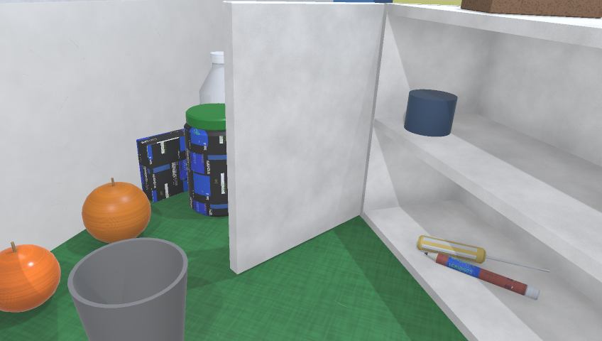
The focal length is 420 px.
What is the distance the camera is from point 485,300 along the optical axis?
418 millimetres

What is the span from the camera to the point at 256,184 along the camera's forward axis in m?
0.425

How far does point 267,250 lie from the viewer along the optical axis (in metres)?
0.471

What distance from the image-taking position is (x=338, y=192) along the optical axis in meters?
0.528

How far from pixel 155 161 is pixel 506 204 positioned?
0.436 meters

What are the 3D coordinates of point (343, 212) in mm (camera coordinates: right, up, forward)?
(57, -55, 550)

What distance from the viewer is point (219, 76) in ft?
2.064

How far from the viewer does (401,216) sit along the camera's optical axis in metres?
0.565

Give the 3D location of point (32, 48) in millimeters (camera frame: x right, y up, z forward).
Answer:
(-404, 183, 629)

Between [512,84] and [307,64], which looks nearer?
[307,64]

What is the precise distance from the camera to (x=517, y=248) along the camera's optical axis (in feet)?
1.661

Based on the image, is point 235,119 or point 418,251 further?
point 418,251

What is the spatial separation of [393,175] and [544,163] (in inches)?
7.66

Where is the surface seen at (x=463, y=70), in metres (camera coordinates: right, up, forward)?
(0.207, 0.127, 0.531)

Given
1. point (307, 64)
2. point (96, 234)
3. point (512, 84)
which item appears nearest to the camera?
point (307, 64)

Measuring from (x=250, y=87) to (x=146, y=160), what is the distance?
0.842 ft

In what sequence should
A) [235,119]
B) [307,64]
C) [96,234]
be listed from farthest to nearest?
[96,234] → [307,64] → [235,119]

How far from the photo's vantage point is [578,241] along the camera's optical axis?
278 millimetres

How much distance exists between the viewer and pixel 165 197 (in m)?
0.600

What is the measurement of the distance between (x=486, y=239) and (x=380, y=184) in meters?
0.148

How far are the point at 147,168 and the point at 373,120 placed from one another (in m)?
0.311

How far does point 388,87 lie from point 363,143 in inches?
2.97

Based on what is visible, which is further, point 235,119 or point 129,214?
point 129,214
